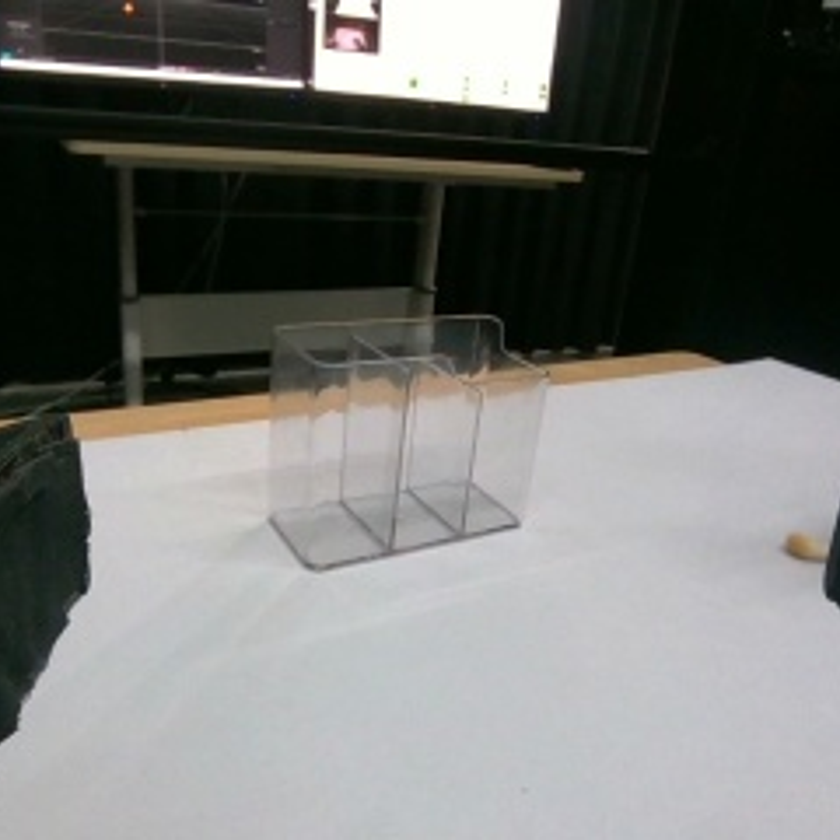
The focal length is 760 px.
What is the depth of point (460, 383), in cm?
35.3
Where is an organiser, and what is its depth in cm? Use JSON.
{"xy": [407, 407], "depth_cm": 34.1}
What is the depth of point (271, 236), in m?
2.108
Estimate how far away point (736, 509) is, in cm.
45.1
